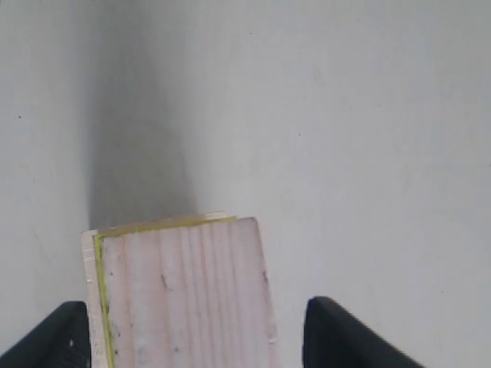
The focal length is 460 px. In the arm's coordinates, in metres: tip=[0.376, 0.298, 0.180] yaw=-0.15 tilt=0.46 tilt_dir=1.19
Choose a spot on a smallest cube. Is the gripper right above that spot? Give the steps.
Smallest cube: at (184, 325)
Spot straight below the gripper: (190, 326)
Offset right in the picture: about -0.002 m
Offset up in the picture: about 0.001 m
Picture right, in the arm's axes = (cos(yaw), sin(yaw)) = (cos(-0.15), sin(-0.15)) = (0.989, -0.149)
Picture up, in the arm's axes = (-sin(yaw), cos(yaw)) = (0.149, 0.989)
Move = offset right * picture right + offset up * picture up = -0.002 * (0.989, -0.149) + 0.001 * (0.149, 0.989) = (-0.002, 0.001) m
New position = tip + move = (0.376, 0.298) + (-0.002, 0.001) = (0.374, 0.299) m
Distance to move = sqrt((-0.002)^2 + 0.001^2) = 0.002 m
Lined up (within 0.02 m)? 0.002 < 0.02, so yes
